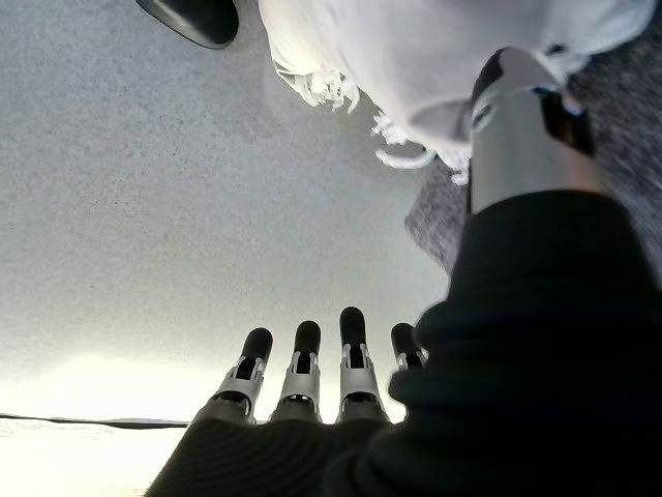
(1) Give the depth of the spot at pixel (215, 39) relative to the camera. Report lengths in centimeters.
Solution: In camera coordinates, the spot at pixel (215, 39) has a depth of 36.1 centimeters.
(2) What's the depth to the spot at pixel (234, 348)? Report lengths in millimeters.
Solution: The spot at pixel (234, 348) appears at a camera distance of 603 millimeters.
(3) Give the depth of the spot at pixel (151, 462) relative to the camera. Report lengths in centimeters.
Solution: From the viewpoint of this photo, the spot at pixel (151, 462) is 75.1 centimeters away.
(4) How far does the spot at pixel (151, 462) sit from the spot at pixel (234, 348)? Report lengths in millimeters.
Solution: In the real scene, the spot at pixel (234, 348) and the spot at pixel (151, 462) are separated by 419 millimeters, point to point.
